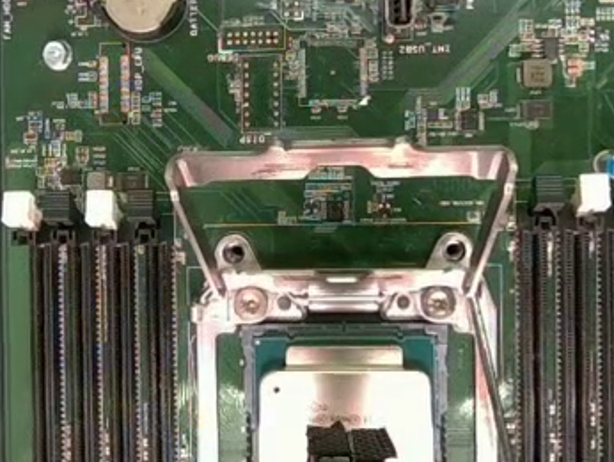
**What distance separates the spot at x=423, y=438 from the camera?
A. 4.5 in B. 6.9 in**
B. 6.9 in

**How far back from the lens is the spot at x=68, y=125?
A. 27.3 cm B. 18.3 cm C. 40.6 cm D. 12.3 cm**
B. 18.3 cm

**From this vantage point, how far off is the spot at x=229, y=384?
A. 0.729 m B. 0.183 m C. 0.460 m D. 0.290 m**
B. 0.183 m

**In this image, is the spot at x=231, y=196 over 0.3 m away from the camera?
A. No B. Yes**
A. No

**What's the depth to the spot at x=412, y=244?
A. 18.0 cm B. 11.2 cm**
A. 18.0 cm

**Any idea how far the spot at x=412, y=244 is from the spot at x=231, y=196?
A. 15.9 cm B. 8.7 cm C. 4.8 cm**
C. 4.8 cm

